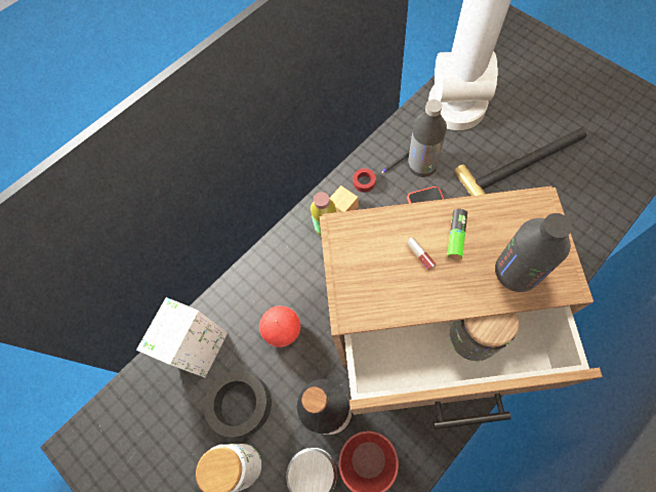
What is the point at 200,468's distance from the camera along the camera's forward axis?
0.701m

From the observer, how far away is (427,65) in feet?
7.713

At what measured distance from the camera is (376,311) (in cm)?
61.7

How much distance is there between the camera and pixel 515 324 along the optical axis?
23.95 inches

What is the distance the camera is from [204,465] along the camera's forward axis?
0.703m

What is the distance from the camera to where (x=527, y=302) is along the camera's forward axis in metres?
0.603

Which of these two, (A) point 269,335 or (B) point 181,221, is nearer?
(A) point 269,335

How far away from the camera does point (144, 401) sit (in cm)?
88.7

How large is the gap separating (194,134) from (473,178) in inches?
26.59

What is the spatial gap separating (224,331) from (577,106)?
94.8 centimetres

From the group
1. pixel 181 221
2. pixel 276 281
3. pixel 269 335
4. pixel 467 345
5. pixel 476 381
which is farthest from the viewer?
pixel 181 221

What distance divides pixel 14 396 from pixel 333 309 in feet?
5.979

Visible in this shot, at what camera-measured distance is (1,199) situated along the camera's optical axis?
896 mm

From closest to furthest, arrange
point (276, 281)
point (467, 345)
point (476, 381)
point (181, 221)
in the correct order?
point (476, 381) → point (467, 345) → point (276, 281) → point (181, 221)

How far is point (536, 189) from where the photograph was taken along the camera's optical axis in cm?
66.7

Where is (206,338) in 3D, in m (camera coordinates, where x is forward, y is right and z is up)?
(0.837, -0.216, -0.166)

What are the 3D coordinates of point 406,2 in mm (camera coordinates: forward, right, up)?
(1477, 254, 785)

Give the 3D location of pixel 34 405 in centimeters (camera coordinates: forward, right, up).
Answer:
(185.1, -113.4, -61.8)

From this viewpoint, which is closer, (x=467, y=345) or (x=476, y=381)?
(x=476, y=381)

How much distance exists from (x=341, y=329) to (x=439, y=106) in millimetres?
480

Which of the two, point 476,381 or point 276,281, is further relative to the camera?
point 276,281

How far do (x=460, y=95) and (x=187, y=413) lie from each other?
33.17 inches

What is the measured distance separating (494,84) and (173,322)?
0.781 metres
